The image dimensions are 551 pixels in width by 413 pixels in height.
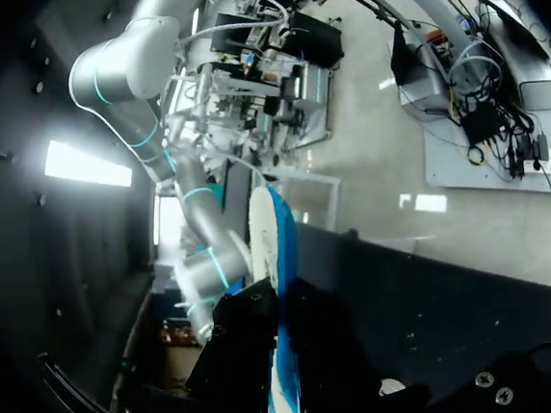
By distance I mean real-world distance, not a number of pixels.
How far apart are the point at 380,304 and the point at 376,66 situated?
154.0 centimetres

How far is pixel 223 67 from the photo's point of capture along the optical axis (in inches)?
67.97

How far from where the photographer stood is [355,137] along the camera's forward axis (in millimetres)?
1352

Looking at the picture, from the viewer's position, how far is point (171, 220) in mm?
4675

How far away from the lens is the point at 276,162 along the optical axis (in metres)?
2.85

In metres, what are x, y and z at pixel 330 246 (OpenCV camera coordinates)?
(0.123, 0.090, 0.436)

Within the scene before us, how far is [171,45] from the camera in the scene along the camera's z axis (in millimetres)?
211

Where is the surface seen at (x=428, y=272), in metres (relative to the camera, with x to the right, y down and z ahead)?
(0.208, 0.092, 0.211)

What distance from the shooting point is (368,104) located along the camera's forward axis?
121.4 cm

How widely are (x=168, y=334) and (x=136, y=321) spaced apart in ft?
2.82

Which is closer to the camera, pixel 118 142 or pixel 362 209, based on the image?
pixel 362 209

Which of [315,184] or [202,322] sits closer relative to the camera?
[202,322]

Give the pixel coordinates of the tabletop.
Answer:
[449,305]

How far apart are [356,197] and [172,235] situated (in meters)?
4.74

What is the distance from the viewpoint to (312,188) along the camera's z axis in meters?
1.91

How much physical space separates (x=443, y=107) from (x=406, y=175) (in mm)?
451

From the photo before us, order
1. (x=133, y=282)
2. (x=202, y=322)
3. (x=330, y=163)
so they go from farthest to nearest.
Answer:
1. (x=133, y=282)
2. (x=330, y=163)
3. (x=202, y=322)

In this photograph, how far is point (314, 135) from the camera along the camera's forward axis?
1.80 metres

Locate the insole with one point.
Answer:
(273, 247)
